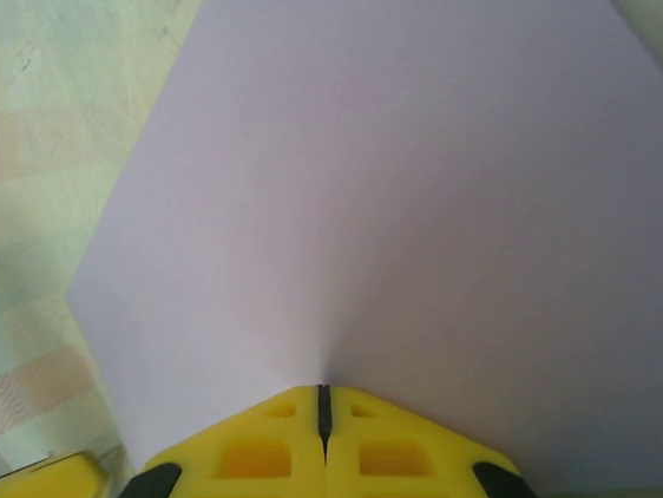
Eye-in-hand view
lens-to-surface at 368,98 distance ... 67 millimetres.
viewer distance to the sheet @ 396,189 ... 69 millimetres.
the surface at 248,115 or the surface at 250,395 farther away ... The surface at 250,395.
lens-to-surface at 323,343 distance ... 91 millimetres.
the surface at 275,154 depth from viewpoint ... 83 millimetres.
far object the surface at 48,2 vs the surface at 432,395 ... The surface at 48,2.
